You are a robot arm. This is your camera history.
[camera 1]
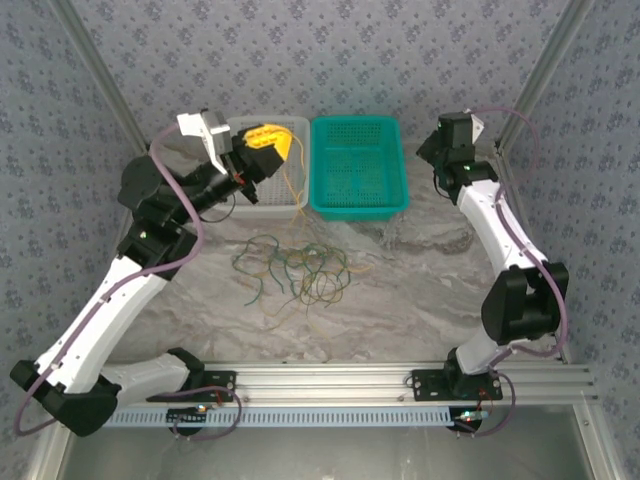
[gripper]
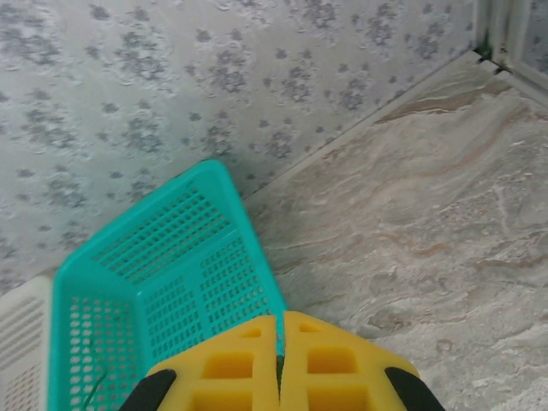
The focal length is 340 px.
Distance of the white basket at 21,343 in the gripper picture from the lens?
approximately 48.7 cm
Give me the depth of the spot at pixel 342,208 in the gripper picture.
approximately 40.5 cm
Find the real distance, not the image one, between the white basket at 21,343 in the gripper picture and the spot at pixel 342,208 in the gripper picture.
approximately 50.2 cm
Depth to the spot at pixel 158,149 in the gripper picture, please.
approximately 38.4 cm
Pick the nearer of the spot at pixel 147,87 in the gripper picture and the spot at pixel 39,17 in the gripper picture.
the spot at pixel 39,17 in the gripper picture
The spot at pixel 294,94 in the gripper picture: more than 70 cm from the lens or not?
no
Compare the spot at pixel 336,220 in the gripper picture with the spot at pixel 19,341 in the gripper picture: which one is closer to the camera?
the spot at pixel 336,220 in the gripper picture
